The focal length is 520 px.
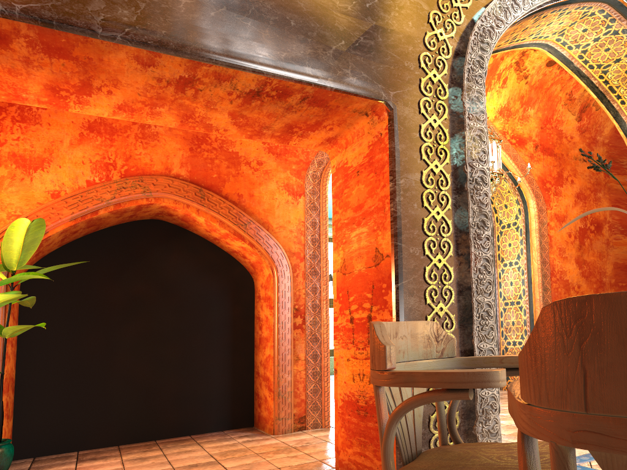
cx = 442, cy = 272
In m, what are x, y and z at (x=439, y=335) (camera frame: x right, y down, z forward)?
(0.01, 0.27, 2.23)

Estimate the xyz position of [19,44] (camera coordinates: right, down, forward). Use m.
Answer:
(-2.21, -1.19, 2.72)

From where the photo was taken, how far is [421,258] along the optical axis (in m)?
3.64

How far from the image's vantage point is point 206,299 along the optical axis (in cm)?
655

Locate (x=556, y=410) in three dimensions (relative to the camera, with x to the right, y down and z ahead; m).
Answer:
(0.18, 0.20, 0.77)

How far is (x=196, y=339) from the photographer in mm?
6441

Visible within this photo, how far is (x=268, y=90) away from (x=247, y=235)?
303cm

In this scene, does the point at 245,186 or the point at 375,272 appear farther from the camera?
the point at 245,186

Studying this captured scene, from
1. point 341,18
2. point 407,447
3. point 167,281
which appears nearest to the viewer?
point 407,447

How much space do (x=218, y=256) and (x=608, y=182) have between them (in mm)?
7023

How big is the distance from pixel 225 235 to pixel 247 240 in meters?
0.30

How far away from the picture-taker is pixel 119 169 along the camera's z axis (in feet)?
18.0

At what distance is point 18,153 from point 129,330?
7.06ft

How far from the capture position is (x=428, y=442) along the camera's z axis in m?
3.51

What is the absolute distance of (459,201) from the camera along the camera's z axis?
152 inches

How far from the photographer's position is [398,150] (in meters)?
3.63

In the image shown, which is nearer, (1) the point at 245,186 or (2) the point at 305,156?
(1) the point at 245,186

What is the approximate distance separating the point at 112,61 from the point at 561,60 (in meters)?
4.93

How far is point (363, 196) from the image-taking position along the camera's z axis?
156 inches

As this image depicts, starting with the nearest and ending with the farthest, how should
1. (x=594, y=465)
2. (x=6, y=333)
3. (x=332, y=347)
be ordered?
(x=594, y=465)
(x=6, y=333)
(x=332, y=347)

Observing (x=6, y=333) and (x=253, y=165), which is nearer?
(x=6, y=333)

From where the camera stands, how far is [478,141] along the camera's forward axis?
389 cm

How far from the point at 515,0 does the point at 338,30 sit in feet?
5.40
